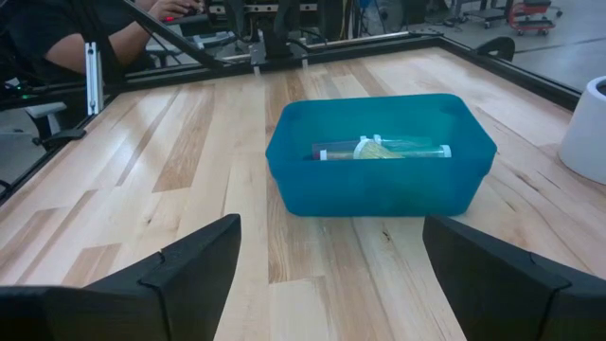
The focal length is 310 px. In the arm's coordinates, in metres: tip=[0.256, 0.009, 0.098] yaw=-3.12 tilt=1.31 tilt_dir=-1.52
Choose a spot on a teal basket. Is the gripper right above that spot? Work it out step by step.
Teal basket: pixel (396, 188)
Spot straight below the gripper: below the picture
Error right in the picture ~ 0.059 m
Error up in the picture ~ 0.123 m
Picture right, in the arm's axes = (cos(yaw), sin(yaw)) = (cos(-3.12), sin(-3.12)) = (-1.000, -0.022)
Picture up, in the arm's axes = (-sin(yaw), cos(yaw)) = (0.022, -1.000)
Move = error right * picture right + error up * picture up = 0.059 * (-1.000, -0.022) + 0.123 * (0.022, -1.000) = (-0.056, -0.124) m
Target = tip + move = (0.256, 0.009) + (-0.056, -0.124) = (0.200, -0.115) m
Distance to move = sqrt((-0.056)**2 + (-0.124)**2) = 0.136 m
Lined up (within 0.02 m)? 0.136 >= 0.02, so no
